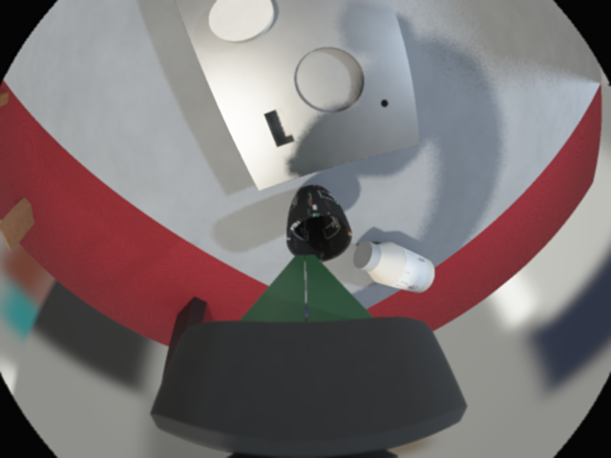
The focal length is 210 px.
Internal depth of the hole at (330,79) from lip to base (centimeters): 0.5cm
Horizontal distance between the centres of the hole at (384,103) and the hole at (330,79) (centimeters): 4.1cm
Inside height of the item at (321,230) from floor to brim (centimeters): 5.0cm
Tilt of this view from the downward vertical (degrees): 39°
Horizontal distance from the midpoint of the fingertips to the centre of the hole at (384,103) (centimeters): 10.3cm
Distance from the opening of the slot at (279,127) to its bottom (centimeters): 1.8cm
